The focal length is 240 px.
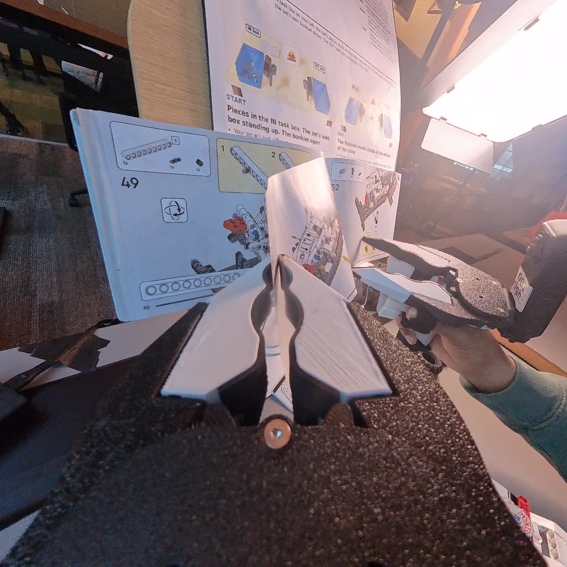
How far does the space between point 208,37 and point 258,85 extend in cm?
4.3

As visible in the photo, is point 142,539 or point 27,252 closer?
point 142,539

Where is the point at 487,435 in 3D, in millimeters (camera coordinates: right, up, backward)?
(319, -239, -373)

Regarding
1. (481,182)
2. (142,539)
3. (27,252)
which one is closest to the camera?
(142,539)

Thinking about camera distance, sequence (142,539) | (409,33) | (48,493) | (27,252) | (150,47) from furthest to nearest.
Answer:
(409,33)
(27,252)
(48,493)
(150,47)
(142,539)

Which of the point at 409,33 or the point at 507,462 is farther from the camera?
the point at 409,33

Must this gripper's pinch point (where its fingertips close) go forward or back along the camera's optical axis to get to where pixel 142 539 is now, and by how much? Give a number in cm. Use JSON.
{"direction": "back", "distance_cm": 11.4}

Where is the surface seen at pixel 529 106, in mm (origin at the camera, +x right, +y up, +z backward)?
(432, 310, -418)

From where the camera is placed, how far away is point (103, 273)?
1.319 meters

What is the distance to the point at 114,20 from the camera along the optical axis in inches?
85.70

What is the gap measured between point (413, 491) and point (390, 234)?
38.7 cm

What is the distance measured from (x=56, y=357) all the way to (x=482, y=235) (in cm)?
196.0

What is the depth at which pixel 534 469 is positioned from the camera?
0.350 metres

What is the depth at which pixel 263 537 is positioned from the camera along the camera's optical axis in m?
0.039

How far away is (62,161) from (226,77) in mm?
3078

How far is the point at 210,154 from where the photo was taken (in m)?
0.166

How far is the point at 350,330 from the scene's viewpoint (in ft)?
0.276

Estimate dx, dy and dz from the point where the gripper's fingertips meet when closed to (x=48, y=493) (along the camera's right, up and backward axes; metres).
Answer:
(-0.199, -0.193, -0.049)

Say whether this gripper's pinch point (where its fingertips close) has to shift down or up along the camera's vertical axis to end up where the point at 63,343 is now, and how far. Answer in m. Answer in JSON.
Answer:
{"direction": "down", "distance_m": 0.090}

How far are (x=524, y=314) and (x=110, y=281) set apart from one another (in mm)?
353

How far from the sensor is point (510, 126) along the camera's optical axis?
1.539ft

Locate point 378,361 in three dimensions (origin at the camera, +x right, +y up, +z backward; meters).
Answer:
(0.029, -0.024, -0.073)

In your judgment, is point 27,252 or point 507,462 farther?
point 27,252

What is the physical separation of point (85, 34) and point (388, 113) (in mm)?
1241

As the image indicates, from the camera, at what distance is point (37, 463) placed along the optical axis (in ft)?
0.701

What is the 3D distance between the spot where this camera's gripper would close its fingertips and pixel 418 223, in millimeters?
664

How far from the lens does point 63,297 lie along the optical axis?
3.725 feet
